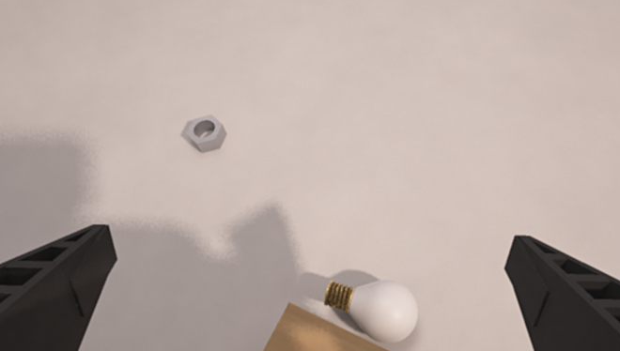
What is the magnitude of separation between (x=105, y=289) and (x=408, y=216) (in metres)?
0.161

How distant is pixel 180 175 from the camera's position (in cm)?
26.8

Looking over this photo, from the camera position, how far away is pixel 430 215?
0.769ft

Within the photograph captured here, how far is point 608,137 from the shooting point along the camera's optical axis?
245 millimetres

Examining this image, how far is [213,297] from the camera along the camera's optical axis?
226 millimetres

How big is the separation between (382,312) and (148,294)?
12.0cm

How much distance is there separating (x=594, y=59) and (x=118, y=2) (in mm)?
345

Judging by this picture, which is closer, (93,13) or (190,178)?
(190,178)

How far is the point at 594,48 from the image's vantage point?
280 mm

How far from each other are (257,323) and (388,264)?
0.069 meters

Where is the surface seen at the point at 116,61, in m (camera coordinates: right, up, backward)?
(-0.138, 0.081, -0.328)

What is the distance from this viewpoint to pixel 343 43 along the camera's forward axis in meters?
0.309

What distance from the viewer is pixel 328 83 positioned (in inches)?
11.49

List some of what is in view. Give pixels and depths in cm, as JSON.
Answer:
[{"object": "nut", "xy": [202, 129], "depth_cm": 27.9}, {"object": "bulb", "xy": [377, 308], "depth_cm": 18.7}]

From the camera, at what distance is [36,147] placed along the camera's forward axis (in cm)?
29.3

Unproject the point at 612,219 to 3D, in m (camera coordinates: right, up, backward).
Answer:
(0.150, -0.022, -0.221)

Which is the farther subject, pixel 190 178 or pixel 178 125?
pixel 178 125
